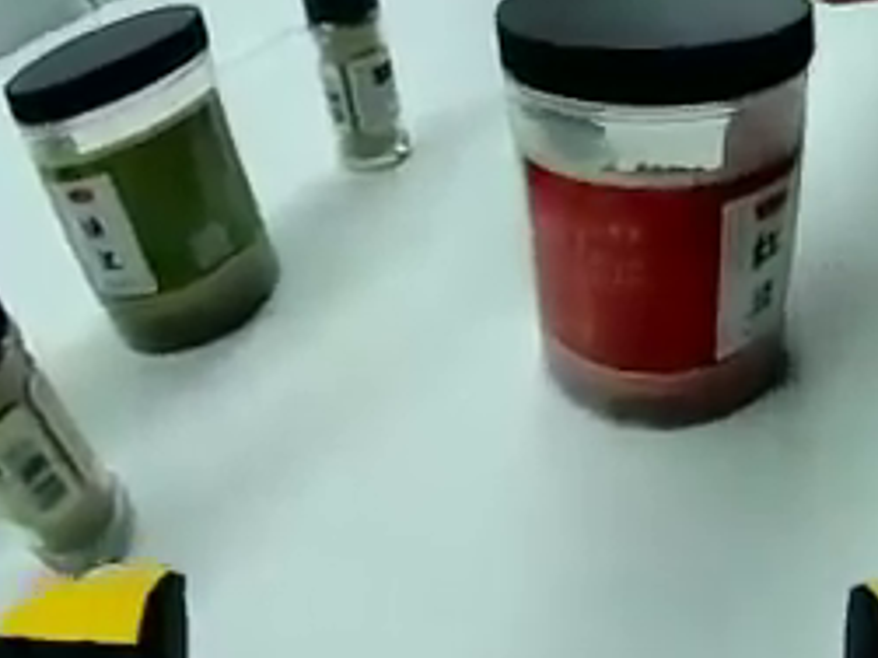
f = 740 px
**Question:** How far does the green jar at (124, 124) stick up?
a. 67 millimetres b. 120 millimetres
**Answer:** b

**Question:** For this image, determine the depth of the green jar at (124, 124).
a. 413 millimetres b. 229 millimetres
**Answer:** b

